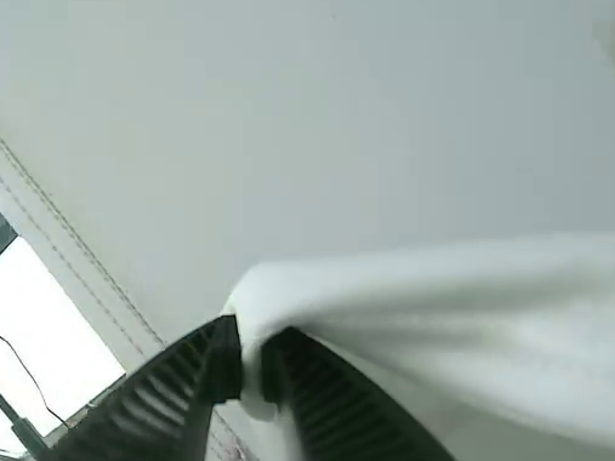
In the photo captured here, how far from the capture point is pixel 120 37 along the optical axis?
634 millimetres

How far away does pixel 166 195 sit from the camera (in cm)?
64.1

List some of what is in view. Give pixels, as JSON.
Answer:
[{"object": "bright window", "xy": [33, 325]}]

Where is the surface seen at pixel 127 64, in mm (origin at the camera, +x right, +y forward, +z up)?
(-211, 635, 194)

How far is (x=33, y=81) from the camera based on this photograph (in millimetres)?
673

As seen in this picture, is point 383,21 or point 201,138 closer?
point 383,21

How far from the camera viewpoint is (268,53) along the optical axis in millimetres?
591

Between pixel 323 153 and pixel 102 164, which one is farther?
pixel 102 164

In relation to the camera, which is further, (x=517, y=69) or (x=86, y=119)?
(x=86, y=119)

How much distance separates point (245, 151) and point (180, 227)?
12.2 centimetres

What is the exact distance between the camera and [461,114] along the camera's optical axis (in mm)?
548

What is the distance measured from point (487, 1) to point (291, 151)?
23.6 centimetres

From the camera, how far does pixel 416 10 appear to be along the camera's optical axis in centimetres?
55.0

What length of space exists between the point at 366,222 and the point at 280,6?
246mm

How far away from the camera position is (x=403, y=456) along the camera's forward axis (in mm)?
87

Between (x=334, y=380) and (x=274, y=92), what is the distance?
0.52m

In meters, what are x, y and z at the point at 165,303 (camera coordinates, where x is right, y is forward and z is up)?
(-0.172, 0.656, -0.089)

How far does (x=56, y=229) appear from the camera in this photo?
685 millimetres
